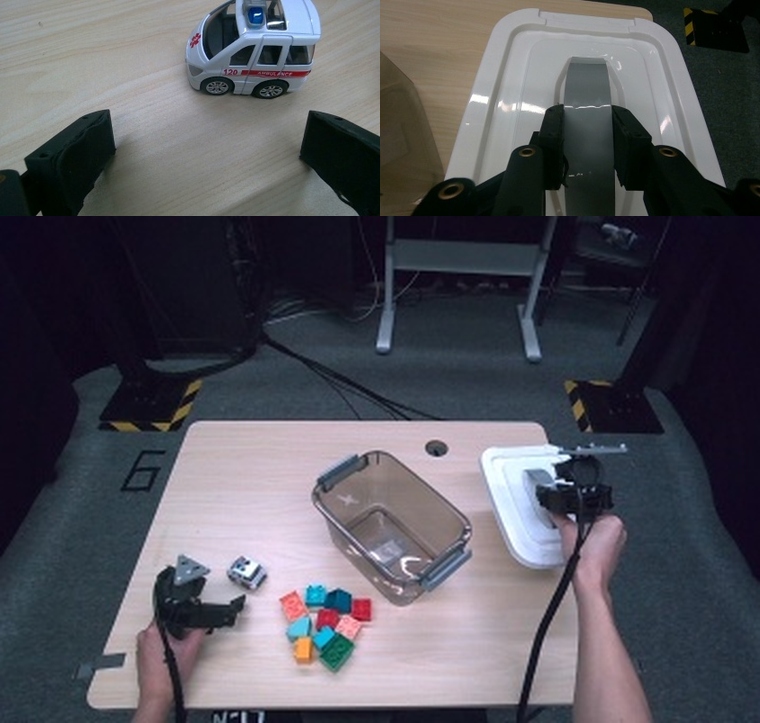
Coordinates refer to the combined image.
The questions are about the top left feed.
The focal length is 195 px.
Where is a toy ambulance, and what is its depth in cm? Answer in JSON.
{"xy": [253, 48], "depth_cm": 8.2}
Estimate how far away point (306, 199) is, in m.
0.087
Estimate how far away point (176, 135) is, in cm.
10.1
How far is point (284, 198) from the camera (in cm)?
8.7
